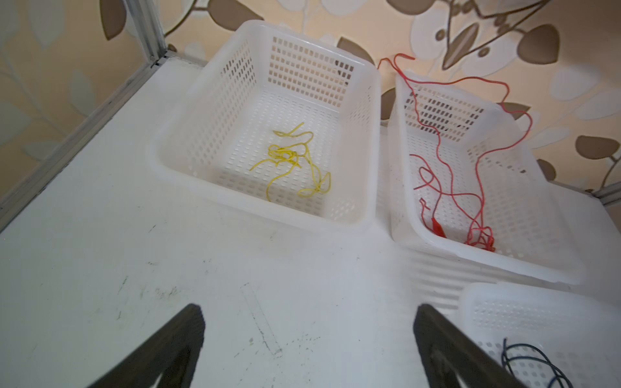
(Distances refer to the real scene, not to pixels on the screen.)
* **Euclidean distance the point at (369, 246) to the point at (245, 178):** 22.5 centimeters
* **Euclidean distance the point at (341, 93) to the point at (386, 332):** 40.8 centimeters
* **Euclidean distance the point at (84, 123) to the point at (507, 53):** 76.8 centimeters
